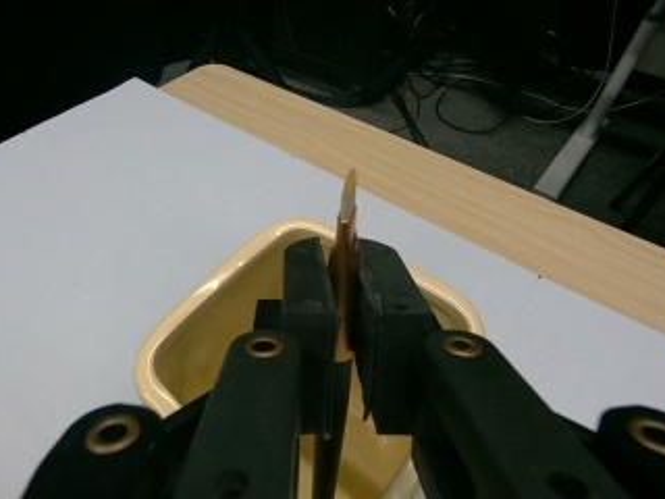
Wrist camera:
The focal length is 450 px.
The scene depth at the cream plastic cup located at (200, 312) is 0.14 meters.
From the look of it, point (543, 339) is 0.26 meters from the camera.
Point (256, 244) sits 0.15 meters from the camera.
Of point (318, 181) and point (321, 57), the one sitting further away is point (321, 57).
From the viewpoint of this photo, point (481, 104) is 1.62 meters away.
Between point (481, 104) and the cream plastic cup located at (200, 312), the distance is 1.67 meters.
The depth of point (584, 129) is 1.44 meters.
